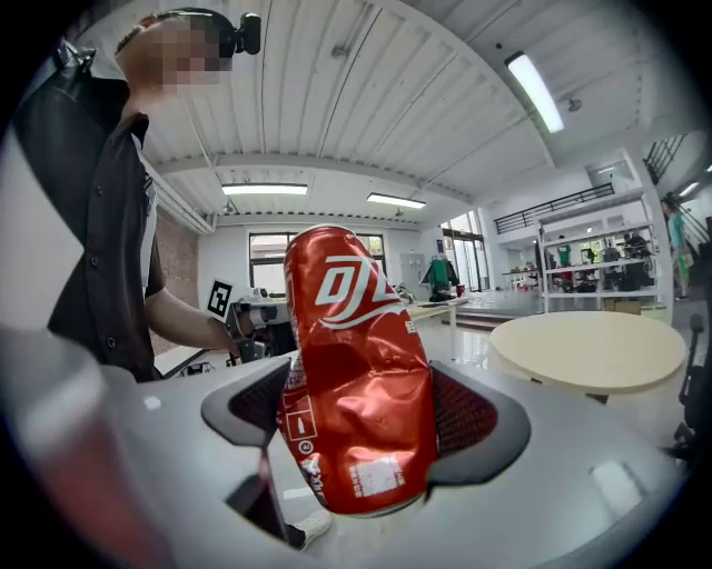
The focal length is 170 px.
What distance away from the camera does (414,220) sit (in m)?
4.553

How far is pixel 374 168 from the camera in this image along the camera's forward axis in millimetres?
2241

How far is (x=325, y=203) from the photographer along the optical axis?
3228 millimetres

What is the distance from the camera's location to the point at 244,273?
3.129 m

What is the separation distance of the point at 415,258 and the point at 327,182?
9.166ft

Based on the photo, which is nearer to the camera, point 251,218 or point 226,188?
point 226,188

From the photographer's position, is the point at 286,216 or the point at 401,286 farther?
the point at 286,216

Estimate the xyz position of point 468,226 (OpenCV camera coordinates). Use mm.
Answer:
(3533, -1779, 4840)

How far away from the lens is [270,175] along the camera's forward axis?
6.805 ft

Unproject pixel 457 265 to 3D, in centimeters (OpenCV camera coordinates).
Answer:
(304.3, -47.3, 487.9)

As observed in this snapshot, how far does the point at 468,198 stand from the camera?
122.78 inches

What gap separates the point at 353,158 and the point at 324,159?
40.0 cm

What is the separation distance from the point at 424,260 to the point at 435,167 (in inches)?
98.70

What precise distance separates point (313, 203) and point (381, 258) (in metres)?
2.244

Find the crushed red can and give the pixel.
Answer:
(356,367)

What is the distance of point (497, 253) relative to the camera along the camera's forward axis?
4.974 meters

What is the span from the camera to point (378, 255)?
4492 mm

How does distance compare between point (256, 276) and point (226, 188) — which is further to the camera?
point (256, 276)
